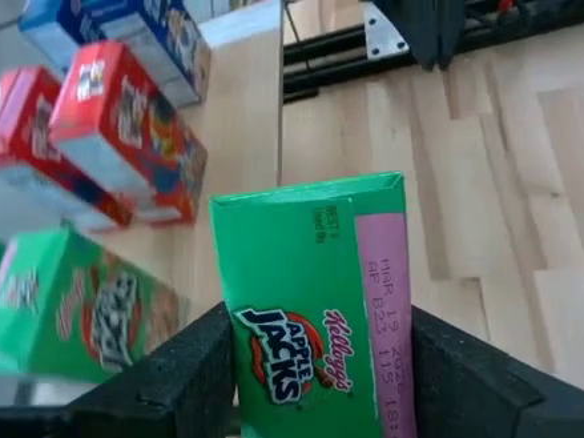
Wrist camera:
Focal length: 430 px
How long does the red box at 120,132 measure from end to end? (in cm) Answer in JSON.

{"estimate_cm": 13.2}

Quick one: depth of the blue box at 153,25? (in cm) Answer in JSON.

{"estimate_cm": 33.8}

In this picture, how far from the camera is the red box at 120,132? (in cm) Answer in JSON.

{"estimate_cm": 26.5}

